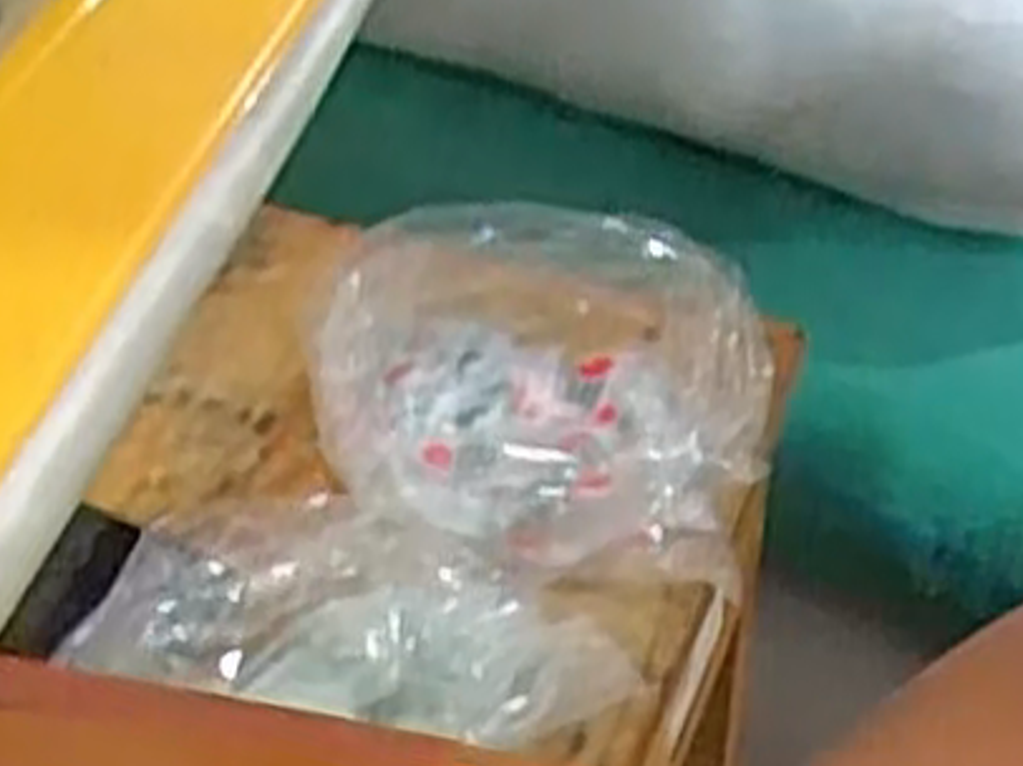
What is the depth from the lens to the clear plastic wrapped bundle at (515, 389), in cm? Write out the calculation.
Edge pixels: (310, 389), (775, 389)
Real size across the line of sight ≈ 20.6 cm
Size in the image = 775 − 310 = 465 px
Focal length ≈ 1820 px
Depth = focal length × real size / size in the image = 1820 × 20.6 / 465 = 80.6 cm
